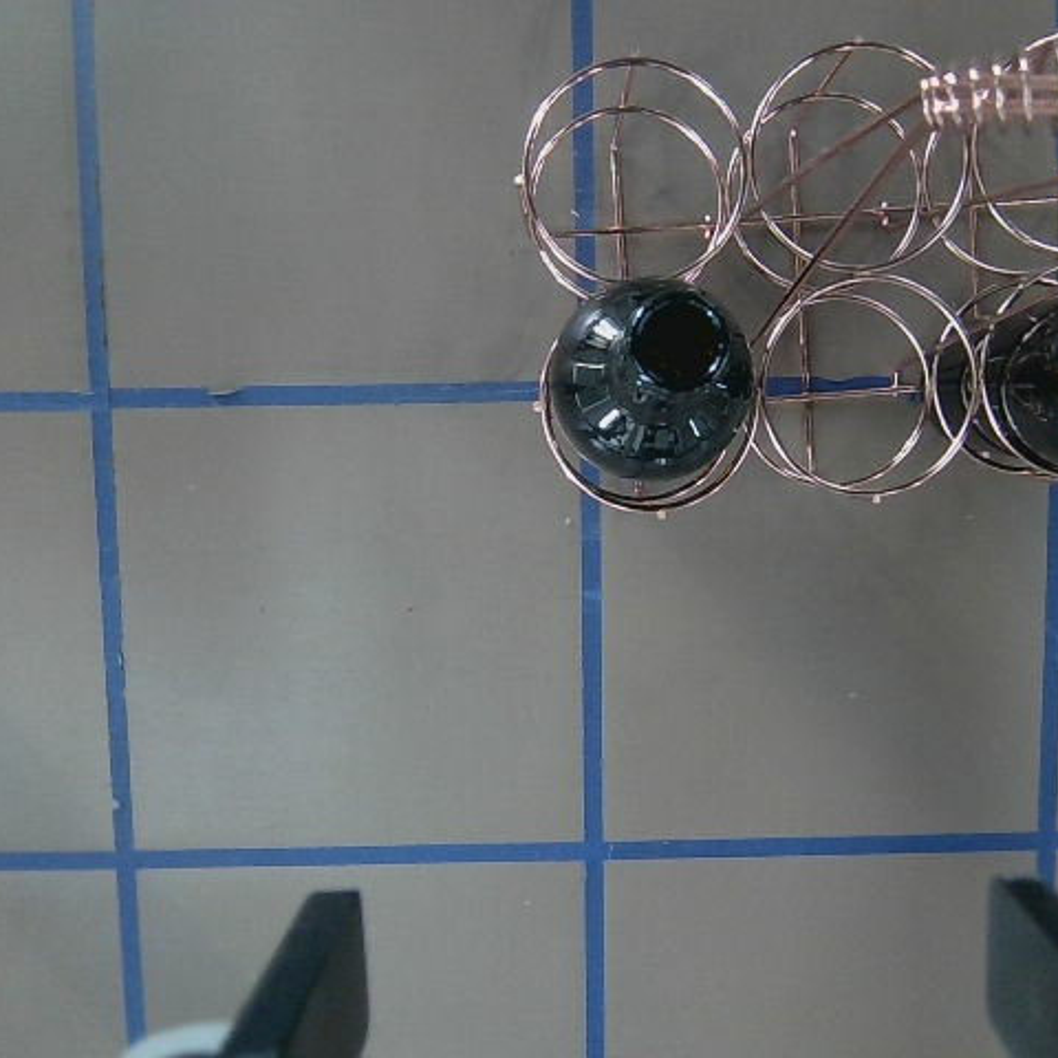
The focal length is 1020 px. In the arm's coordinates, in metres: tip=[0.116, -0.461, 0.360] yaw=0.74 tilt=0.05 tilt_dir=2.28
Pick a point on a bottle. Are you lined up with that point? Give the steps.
Bottle: pixel (649, 362)
Where the gripper would land: (618, 613)
Offset right in the picture ~ 0.003 m
Offset up in the picture ~ 0.096 m
Picture right, in the arm's axes = (cos(yaw), sin(yaw)) = (cos(0.74), sin(0.74)) = (0.738, 0.674)
Picture up, in the arm's axes = (-sin(yaw), cos(yaw)) = (-0.674, 0.738)
Move = offset right * picture right + offset up * picture up = 0.003 * (0.738, 0.674) + 0.096 * (-0.674, 0.738) = (-0.062, 0.073) m
Target = tip + move = (0.116, -0.461) + (-0.062, 0.073) = (0.054, -0.388) m
Length of the move = sqrt((-0.062)**2 + 0.073**2) = 0.096 m
Lined up (within 0.02 m)? 0.096 >= 0.02, so no
